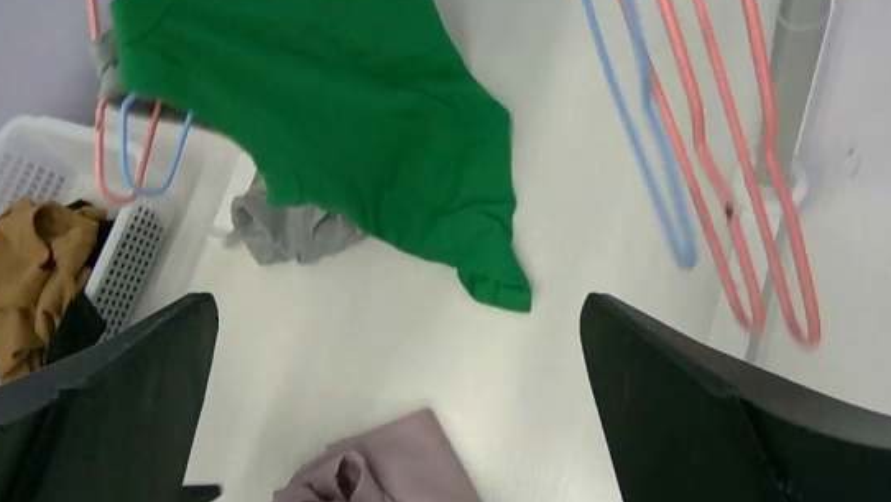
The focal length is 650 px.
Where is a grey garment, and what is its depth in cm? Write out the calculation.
Pixel: (304, 234)
Opposite edges: (232, 205), (329, 254)
Apparent span = √((329 − 232)² + (254 − 205)²) = 109 px
True span ≈ 12.1 cm
Distance = focal length × true span / apparent span = 650 × 12.1 / 109 = 72.2 cm
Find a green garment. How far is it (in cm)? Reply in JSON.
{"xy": [283, 20], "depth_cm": 46.3}
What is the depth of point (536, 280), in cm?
59.2
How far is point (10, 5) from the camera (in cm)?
80.2
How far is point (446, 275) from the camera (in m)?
0.626
